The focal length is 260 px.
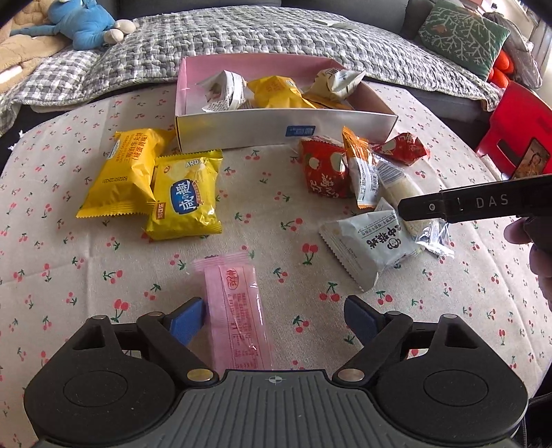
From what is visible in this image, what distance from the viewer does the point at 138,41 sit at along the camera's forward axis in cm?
33.0

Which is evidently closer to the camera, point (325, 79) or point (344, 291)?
point (344, 291)

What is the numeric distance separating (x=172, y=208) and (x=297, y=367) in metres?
0.148

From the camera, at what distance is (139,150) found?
0.616 ft

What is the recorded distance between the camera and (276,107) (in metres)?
0.248

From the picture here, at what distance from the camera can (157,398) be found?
0.158 feet

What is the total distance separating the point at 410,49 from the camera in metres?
0.489

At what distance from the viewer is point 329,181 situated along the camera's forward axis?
0.210 meters

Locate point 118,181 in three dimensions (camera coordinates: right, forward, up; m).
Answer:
(-0.126, 0.174, 0.045)

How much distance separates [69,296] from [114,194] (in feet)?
0.305

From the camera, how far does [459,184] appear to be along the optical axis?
0.286 metres

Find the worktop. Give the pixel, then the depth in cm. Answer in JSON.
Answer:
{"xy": [86, 275], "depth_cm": 16.7}

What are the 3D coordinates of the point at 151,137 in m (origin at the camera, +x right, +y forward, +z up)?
(-0.116, 0.206, 0.094)

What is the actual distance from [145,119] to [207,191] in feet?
0.606

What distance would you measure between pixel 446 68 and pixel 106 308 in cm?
93.7

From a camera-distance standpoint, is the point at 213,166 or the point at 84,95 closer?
the point at 213,166

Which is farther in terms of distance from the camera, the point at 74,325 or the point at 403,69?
the point at 403,69

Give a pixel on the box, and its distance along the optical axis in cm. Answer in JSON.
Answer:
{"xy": [286, 129], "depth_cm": 25.1}

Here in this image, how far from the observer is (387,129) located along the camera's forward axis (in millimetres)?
281

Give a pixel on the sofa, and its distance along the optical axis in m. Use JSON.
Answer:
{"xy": [241, 34], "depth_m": 0.351}
